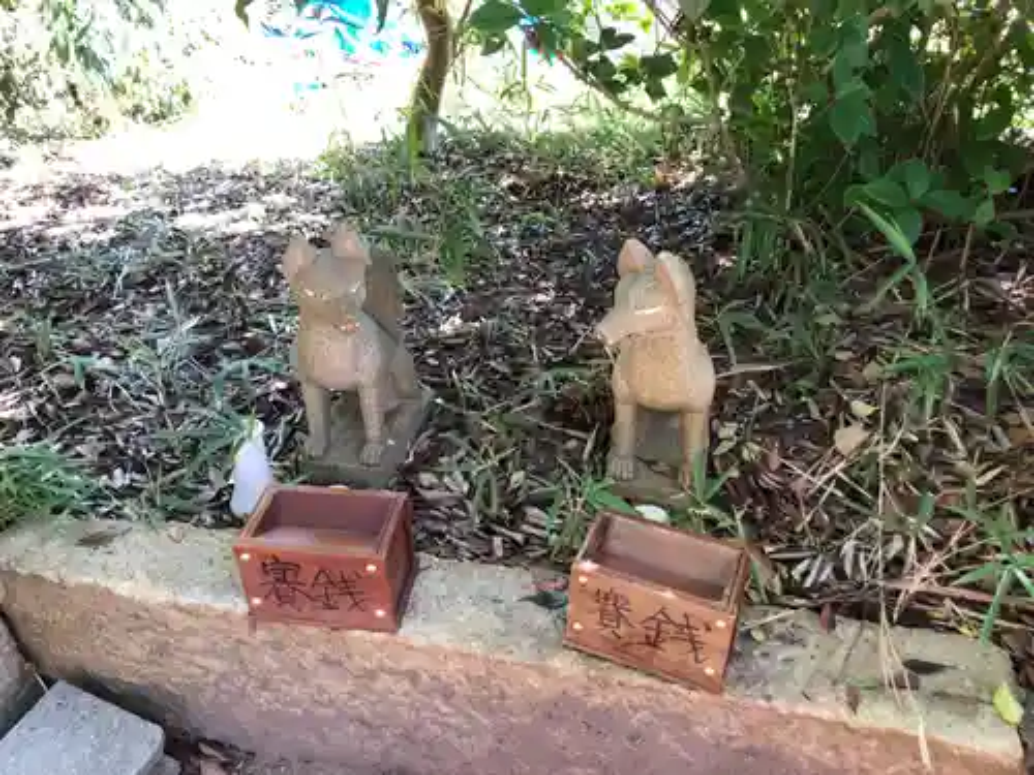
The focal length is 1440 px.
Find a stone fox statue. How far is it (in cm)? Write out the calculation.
Location: (656, 354)
Edges: (644, 244), (683, 486)
Size in the image = sqrt((683 - 644)^2 + (486 - 244)^2) = 245 px
Actual size: about 26.5 cm
Depth = focal length * actual size / size in the image = 1440 * 26.5 / 245 = 155.8 cm
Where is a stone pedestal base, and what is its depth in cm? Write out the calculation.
Location: (356, 437)
Edges: (309, 480), (433, 397)
Size in the image = sqrt((433 - 309)^2 + (480 - 397)^2) = 149 px
Actual size: about 18.1 cm
Depth = focal length * actual size / size in the image = 1440 * 18.1 / 149 = 174.9 cm
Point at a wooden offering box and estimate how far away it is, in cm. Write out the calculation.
Location: (656, 600)
Edges: (575, 561), (735, 637)
Size in the image = sqrt((735 - 575)^2 + (637 - 561)^2) = 177 px
Actual size: about 17.9 cm
Depth = focal length * actual size / size in the image = 1440 * 17.9 / 177 = 145.6 cm
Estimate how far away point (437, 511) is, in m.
1.72
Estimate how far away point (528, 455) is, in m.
1.77
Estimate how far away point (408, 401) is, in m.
1.81
